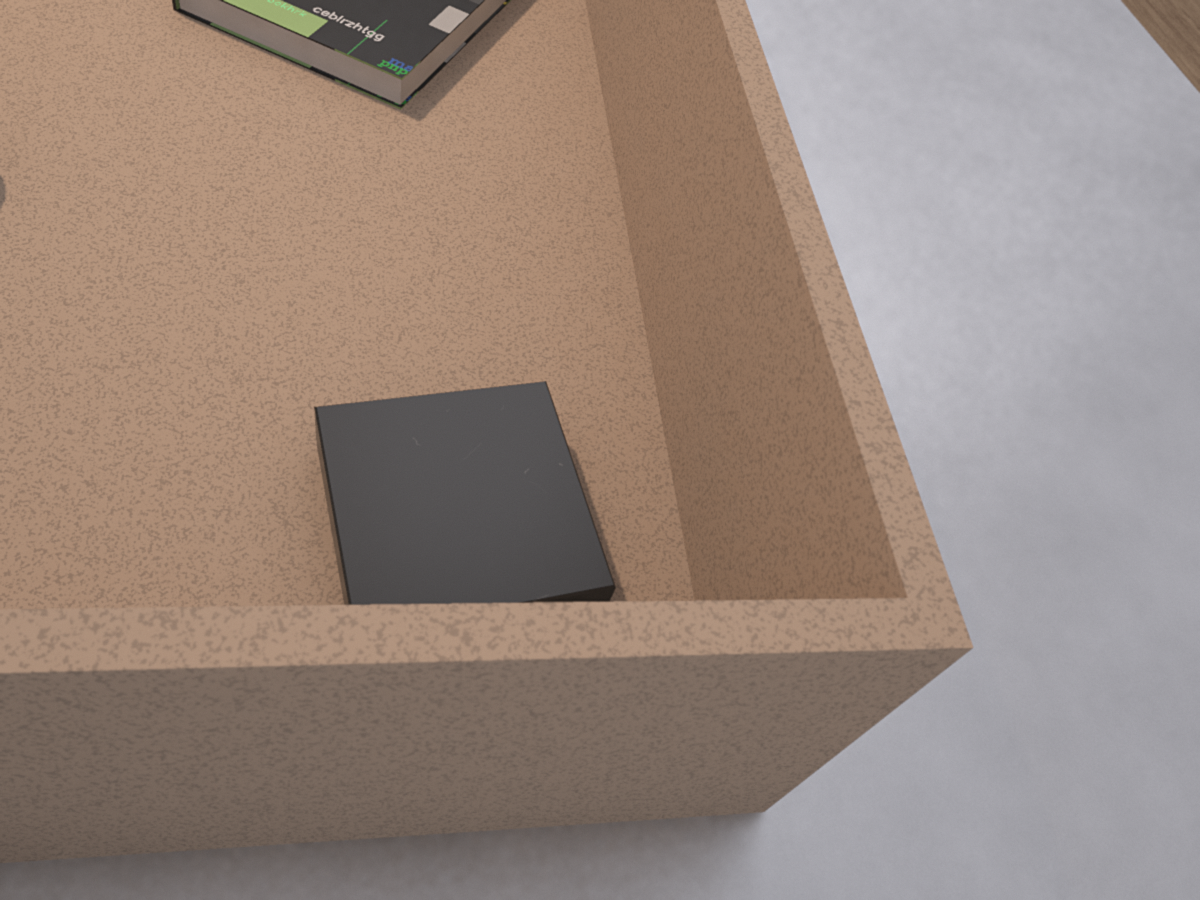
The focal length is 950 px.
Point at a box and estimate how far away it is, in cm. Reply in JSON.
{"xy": [458, 500], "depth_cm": 29.0}
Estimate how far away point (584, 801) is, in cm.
24.7
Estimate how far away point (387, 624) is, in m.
0.16
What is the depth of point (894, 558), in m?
0.19
